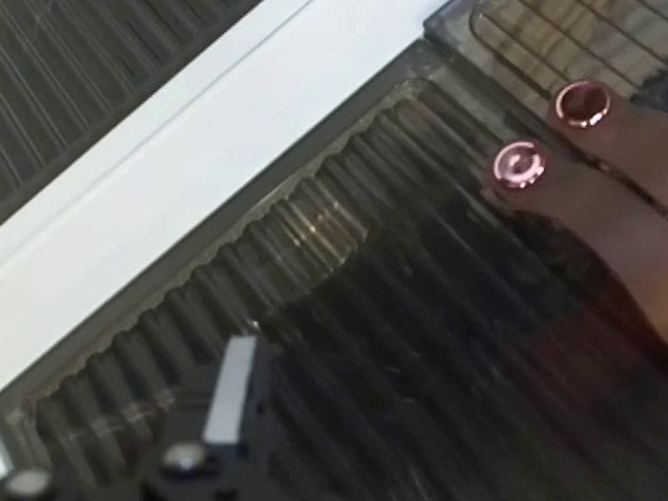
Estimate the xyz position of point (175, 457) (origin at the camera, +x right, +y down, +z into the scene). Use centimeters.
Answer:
(-2.1, 2.8, 11.5)

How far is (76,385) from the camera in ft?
0.96

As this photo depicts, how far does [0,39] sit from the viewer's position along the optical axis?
0.40 metres

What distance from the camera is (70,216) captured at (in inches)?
12.37

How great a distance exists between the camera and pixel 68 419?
0.29 metres

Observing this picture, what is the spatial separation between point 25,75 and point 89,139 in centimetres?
6.7

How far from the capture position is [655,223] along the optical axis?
9.02 inches

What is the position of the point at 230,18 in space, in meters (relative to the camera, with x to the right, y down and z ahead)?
(-0.039, -0.087, 0.328)

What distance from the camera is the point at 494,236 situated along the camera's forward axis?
0.27 meters

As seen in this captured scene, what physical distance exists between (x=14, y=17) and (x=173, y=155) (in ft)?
0.48

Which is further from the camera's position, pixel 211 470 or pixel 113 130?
pixel 113 130

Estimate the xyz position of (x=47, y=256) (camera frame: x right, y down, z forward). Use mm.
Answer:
(-102, 2, 312)

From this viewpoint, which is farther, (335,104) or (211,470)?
(335,104)

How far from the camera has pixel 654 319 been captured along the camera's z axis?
8.81 inches

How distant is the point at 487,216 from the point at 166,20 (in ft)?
0.52

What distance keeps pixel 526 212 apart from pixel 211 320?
0.11 meters

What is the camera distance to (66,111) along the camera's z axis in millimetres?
354

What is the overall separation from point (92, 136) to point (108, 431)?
0.12 meters

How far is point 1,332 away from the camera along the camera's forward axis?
0.31m

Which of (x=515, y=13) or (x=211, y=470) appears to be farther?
(x=515, y=13)
